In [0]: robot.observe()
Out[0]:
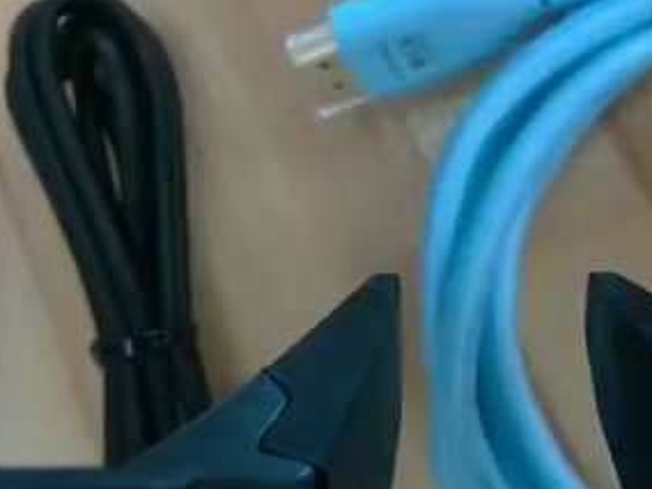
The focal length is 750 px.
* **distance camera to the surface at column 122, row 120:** 15 centimeters.
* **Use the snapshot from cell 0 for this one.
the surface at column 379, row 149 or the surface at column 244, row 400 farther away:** The surface at column 379, row 149.
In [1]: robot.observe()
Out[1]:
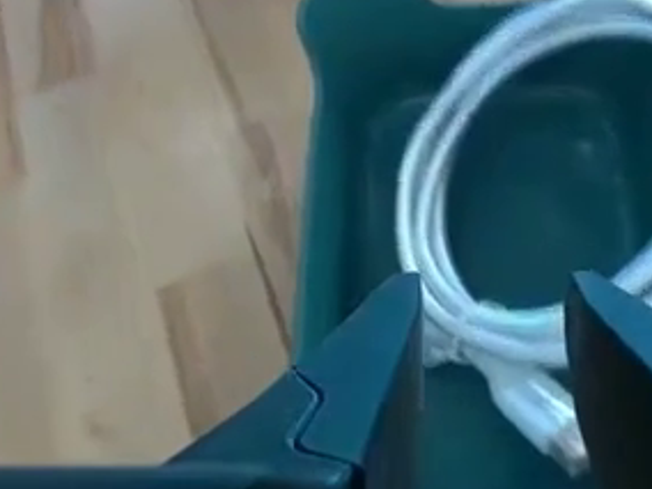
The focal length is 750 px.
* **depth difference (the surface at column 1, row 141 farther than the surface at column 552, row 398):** 17 centimeters.
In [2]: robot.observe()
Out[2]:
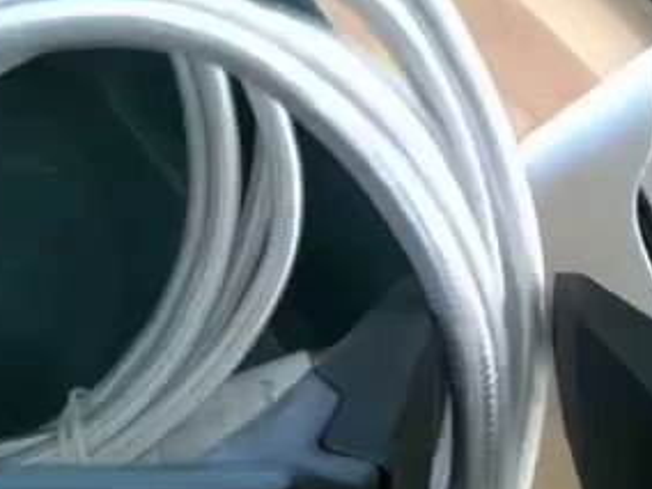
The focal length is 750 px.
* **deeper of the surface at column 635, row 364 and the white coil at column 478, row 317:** The white coil at column 478, row 317.
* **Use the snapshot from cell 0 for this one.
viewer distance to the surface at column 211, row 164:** 16 centimeters.
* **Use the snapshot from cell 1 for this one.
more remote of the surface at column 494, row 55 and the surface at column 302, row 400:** The surface at column 494, row 55.
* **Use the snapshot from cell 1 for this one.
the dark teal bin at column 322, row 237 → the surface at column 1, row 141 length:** 19 centimeters.
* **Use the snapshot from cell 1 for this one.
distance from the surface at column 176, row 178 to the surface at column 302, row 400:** 29 centimeters.
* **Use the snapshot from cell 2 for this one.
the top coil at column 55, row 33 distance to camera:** 12 centimeters.
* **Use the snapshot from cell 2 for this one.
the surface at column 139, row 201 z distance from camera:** 20 centimeters.
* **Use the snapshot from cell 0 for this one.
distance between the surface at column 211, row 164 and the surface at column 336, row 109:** 3 centimeters.
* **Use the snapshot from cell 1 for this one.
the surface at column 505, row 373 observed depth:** 23 centimeters.
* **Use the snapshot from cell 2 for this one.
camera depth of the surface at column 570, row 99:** 27 centimeters.
